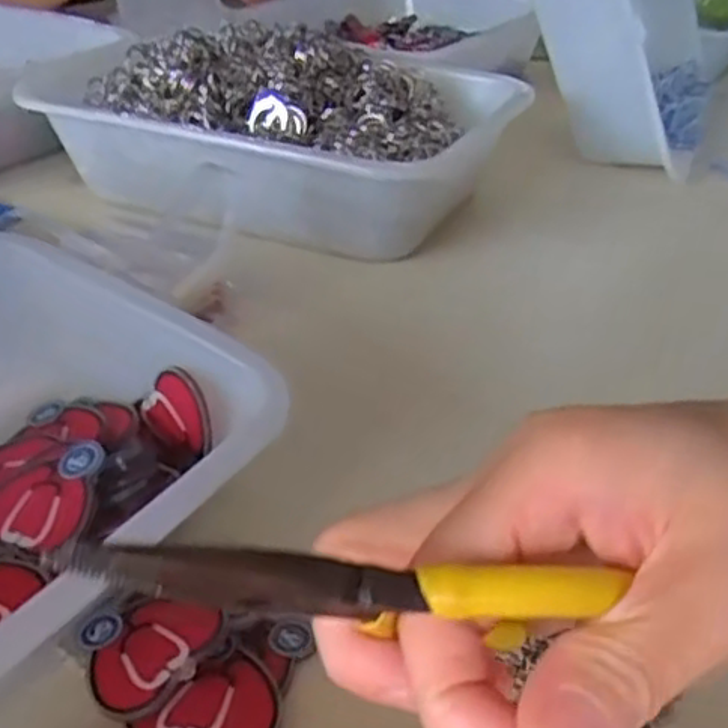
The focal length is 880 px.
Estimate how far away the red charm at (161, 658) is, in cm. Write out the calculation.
Endpoints: (79, 634), (222, 634)
Actual size ≈ 5.1 cm
Size in the image = 222 - 79 = 143 px
Distance = focal length × actual size / size in the image = 880 × 5.1 / 143 = 31.4 cm
